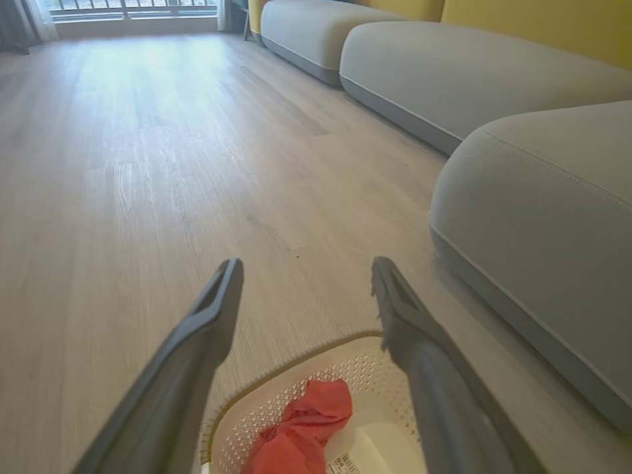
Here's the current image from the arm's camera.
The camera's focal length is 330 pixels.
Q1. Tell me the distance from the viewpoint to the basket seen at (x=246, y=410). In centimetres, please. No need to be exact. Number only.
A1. 40

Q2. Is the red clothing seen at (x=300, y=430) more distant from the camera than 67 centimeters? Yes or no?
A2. no

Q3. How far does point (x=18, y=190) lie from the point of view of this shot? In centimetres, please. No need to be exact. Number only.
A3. 96

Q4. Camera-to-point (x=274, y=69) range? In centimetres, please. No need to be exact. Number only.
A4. 208

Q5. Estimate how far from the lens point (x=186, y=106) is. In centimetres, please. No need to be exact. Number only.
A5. 154

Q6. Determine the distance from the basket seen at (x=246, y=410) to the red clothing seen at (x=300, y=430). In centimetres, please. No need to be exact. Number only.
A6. 9

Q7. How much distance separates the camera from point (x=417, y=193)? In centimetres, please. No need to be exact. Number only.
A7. 103

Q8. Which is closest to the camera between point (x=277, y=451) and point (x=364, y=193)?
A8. point (x=277, y=451)

